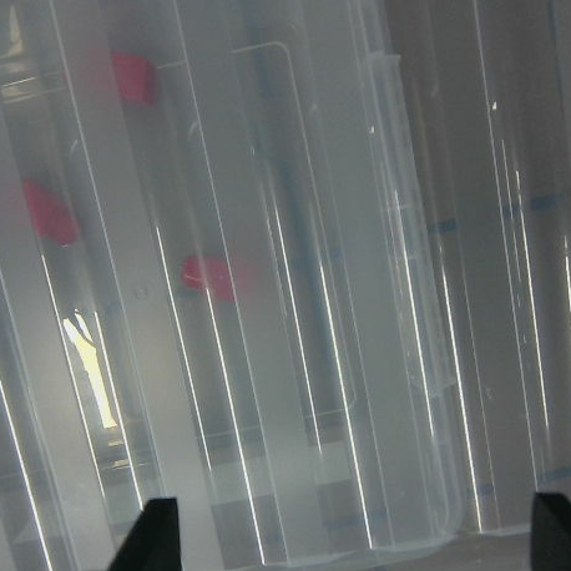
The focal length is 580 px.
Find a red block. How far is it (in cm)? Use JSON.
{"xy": [136, 75], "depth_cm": 31.0}
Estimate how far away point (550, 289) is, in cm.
32.5
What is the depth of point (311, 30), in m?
0.31
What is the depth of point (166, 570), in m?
0.13
